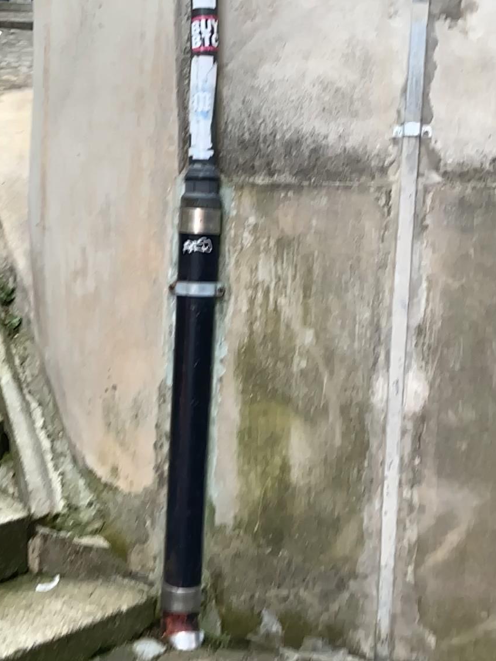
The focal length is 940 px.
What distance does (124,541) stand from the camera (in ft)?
9.01

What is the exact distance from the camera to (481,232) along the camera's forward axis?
98.2 inches

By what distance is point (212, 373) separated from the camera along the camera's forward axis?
262cm

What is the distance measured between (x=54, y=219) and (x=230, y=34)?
2.48 feet

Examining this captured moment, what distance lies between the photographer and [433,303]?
2.53 metres

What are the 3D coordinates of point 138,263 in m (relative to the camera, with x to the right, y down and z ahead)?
(-0.31, -0.19, 2.67)

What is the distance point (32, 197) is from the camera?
2.82 metres

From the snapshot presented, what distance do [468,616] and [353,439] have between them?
1.77ft

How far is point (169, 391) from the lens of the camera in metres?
2.61

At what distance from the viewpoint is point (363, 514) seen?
2.60 metres

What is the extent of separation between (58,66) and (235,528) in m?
1.44

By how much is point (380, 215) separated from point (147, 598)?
4.08 feet

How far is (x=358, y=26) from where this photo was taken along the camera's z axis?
8.38 feet

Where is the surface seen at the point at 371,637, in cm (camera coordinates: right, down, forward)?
(33, 82, 259)

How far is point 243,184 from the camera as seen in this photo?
2620 mm

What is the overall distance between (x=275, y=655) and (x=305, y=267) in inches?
40.7

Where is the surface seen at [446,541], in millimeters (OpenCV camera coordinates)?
(523, 556, 2569)
